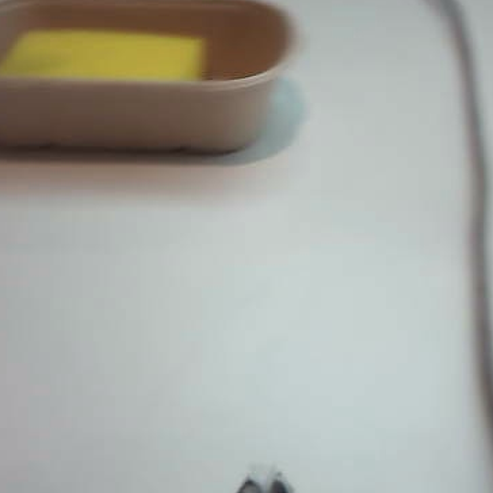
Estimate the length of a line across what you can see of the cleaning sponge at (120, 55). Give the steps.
True size ≈ 11.1 cm
Edges: (8, 50), (205, 59)
Size in the image = √((205 - 8)² + (59 - 50)²) = 197 px
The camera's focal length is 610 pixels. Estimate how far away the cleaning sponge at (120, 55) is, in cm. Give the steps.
Distance from the camera = focal length · true size / size in the image = 610 · 11.1 / 197 = 34.4 cm
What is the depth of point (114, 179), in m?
0.317
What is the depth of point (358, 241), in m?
0.284
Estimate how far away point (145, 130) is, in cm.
31.9
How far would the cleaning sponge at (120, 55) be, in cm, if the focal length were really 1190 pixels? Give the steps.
Distance from the camera = focal length · true size / size in the image = 1190 · 11.1 / 197 = 67.1 cm
